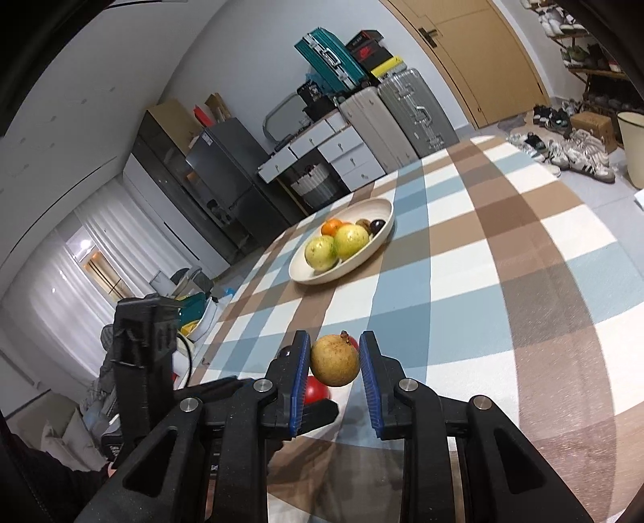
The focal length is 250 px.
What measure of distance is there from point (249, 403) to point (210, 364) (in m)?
0.420

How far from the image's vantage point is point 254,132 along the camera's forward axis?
2.253 meters

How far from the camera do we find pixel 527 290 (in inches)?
5.96

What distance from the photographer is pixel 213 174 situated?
7.265 feet

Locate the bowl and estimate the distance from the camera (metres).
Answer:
(378, 205), 0.407 metres

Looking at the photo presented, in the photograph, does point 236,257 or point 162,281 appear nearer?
point 162,281

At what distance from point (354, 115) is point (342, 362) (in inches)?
75.68

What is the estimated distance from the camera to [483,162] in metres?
0.329

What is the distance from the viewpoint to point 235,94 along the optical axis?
1.955 meters

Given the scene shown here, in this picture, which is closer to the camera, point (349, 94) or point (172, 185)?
point (349, 94)

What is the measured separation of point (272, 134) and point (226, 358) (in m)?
2.494

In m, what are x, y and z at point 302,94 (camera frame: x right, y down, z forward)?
(-0.251, -1.494, 1.588)

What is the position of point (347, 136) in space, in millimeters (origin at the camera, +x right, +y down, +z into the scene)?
(105, -1112, 1711)

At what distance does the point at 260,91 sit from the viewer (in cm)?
190.4

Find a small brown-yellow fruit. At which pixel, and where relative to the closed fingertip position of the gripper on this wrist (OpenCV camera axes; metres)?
(335, 361), offset (0.000, 0.004, -0.012)

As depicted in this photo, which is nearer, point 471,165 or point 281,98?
point 471,165

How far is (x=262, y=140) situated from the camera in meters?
2.313

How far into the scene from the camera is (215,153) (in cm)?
202.3

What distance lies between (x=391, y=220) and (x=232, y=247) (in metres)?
3.117
